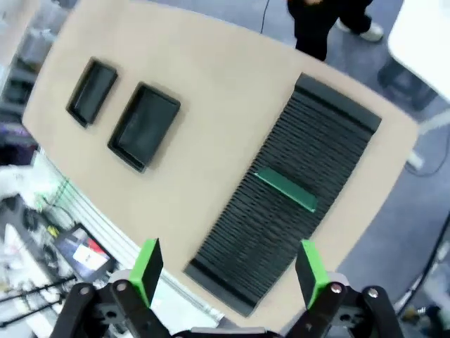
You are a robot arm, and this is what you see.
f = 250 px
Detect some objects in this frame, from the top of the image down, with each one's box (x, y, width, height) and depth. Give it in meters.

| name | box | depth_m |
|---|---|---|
| white shoe | [336, 19, 48, 23] | 1.105 |
| black plastic tray | [66, 58, 51, 70] | 0.659 |
| black ribbed rack | [185, 75, 195, 240] | 0.457 |
| black plastic tray | [108, 82, 73, 90] | 0.601 |
| green rectangular plate | [255, 168, 62, 45] | 0.433 |
| black tablet | [54, 223, 61, 59] | 0.764 |

